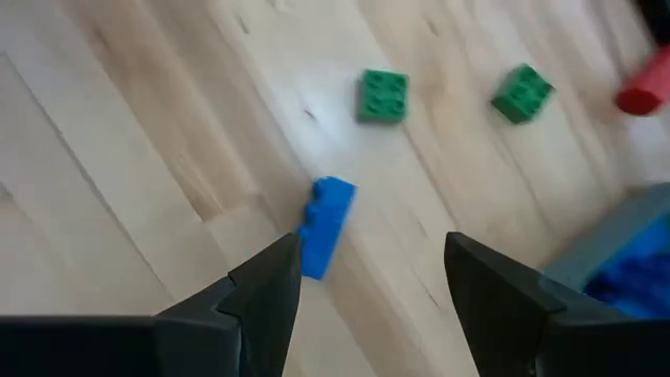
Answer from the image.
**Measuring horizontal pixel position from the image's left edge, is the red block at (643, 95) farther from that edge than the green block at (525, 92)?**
Yes

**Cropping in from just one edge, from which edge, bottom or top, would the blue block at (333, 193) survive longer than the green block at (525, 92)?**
Top

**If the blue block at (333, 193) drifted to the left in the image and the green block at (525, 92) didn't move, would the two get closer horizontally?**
No

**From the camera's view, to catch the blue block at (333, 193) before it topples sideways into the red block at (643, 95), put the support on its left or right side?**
Right

